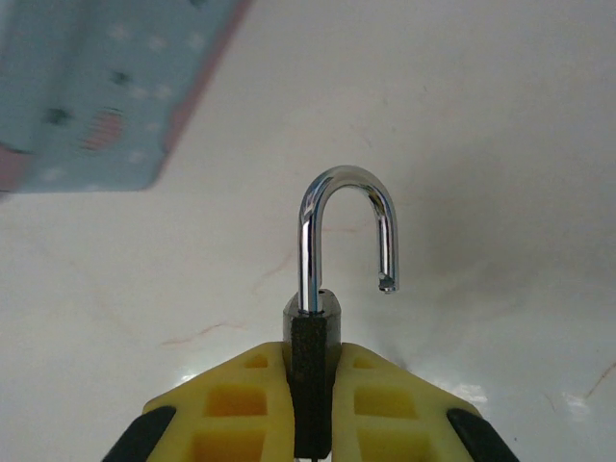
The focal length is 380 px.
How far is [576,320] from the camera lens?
0.371 feet

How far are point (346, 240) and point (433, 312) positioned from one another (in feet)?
0.12

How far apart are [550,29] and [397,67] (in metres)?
0.04

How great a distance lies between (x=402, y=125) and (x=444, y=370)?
0.273ft

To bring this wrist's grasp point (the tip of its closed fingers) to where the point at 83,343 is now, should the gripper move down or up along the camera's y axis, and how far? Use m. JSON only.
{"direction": "down", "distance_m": 0.022}

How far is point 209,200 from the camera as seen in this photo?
15.0cm

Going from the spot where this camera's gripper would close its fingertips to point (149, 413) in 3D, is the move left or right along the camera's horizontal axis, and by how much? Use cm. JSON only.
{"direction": "left", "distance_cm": 2.8}

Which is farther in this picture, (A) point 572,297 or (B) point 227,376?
(A) point 572,297

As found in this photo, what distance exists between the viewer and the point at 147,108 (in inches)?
5.10

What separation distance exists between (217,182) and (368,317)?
7.7 centimetres

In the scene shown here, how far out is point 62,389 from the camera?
0.639 feet

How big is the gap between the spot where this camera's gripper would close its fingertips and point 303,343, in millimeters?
24

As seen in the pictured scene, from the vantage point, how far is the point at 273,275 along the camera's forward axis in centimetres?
14.5

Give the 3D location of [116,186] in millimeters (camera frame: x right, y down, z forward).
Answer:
(-72, -17, 142)

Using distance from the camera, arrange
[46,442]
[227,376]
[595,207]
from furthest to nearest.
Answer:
[46,442] > [595,207] > [227,376]

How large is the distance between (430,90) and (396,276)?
0.06m

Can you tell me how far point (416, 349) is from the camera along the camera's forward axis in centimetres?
13.0

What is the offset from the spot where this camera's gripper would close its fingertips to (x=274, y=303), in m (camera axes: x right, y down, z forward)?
(-0.013, -0.006, 0.053)

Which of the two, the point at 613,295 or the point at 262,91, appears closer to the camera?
the point at 613,295

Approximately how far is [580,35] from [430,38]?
0.131ft

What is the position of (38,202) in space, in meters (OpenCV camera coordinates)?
(-0.131, -0.014, 0.183)

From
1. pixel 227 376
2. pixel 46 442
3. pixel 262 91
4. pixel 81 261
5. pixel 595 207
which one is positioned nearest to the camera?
pixel 227 376

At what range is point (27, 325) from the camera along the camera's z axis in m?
0.20

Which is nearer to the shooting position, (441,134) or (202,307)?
(441,134)

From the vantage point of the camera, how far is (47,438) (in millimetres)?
204

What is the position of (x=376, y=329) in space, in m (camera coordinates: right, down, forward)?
(0.025, 0.035, 0.134)

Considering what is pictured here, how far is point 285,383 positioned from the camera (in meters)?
0.07
